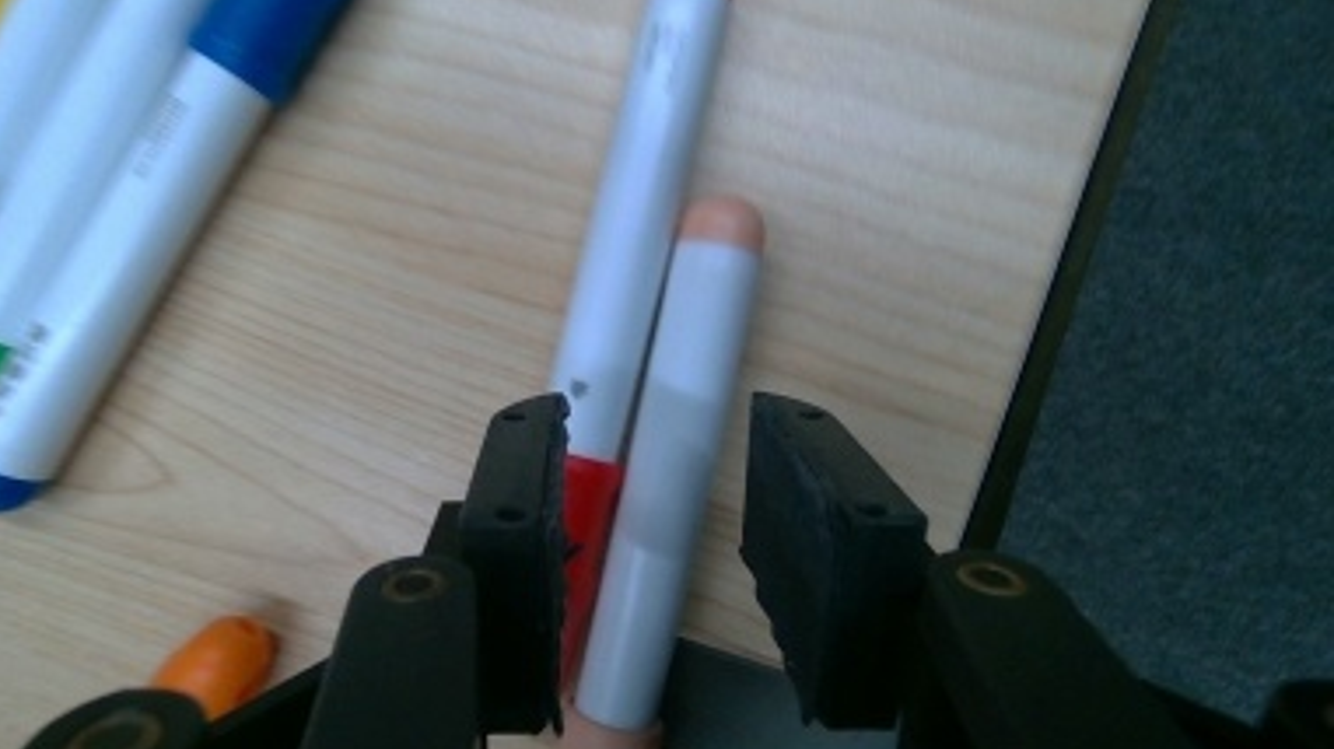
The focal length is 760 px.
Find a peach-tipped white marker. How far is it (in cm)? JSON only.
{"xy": [610, 743], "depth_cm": 12.9}
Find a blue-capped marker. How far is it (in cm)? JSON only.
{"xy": [260, 36], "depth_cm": 13.0}
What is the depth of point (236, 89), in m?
0.13
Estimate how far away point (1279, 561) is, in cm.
75.6
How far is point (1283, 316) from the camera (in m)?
0.76
